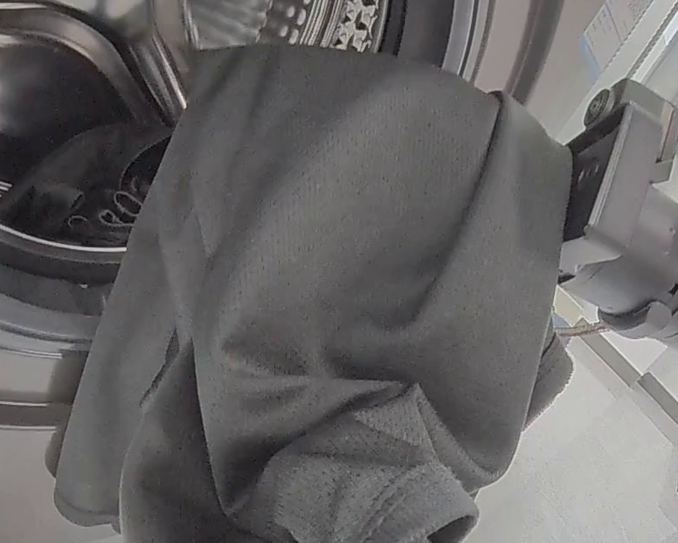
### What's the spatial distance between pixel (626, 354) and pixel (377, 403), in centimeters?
245.5cm.

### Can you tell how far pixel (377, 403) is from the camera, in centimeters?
11.4cm.

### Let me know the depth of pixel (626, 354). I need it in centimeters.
205.4cm.

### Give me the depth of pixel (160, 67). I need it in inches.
16.9in.

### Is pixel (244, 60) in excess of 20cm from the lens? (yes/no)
No.

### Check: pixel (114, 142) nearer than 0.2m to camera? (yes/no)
No.

